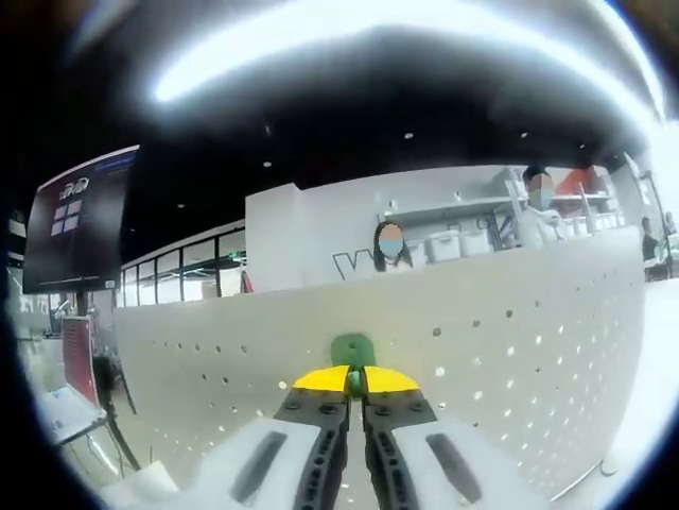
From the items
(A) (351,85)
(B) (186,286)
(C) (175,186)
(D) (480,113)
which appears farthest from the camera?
(B) (186,286)

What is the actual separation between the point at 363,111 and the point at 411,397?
2.18 m

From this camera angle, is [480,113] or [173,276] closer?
[480,113]

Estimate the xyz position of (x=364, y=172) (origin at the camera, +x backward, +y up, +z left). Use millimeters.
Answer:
(-2695, 1120, -146)

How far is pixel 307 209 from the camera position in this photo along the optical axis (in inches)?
110.21

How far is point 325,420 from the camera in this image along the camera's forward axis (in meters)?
0.08

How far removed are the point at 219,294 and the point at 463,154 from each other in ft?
14.26

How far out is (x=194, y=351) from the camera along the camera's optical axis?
14.7 centimetres

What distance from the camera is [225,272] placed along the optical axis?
343.2 centimetres

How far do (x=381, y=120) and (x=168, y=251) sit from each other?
15.733 ft

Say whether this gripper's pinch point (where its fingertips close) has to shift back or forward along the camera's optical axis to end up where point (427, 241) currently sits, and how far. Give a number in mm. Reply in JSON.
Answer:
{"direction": "forward", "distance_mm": 1831}

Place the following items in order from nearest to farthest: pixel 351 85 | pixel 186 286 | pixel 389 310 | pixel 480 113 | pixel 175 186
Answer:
pixel 389 310 → pixel 351 85 → pixel 480 113 → pixel 175 186 → pixel 186 286

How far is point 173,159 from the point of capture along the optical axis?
1.67 meters

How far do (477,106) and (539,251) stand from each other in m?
2.42

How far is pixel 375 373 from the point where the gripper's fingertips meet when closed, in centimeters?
1.8

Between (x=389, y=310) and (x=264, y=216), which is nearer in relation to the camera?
(x=389, y=310)

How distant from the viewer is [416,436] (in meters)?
0.07

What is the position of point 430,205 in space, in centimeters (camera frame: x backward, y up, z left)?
(-202.8, 53.3, -74.3)

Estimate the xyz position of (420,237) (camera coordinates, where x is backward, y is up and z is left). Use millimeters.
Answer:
(-2487, 270, -776)

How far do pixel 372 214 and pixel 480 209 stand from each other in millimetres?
1286

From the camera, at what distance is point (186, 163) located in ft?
5.92

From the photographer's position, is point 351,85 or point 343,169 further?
point 343,169

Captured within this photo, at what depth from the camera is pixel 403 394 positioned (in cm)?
10.6

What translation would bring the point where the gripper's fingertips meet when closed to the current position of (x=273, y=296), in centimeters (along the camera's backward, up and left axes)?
(-1.7, 3.1, 6.5)

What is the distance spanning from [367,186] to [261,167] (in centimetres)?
133.0

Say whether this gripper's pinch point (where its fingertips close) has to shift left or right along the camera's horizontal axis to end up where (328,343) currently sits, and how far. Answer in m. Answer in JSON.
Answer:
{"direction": "left", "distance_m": 0.027}

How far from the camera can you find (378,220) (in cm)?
267.1
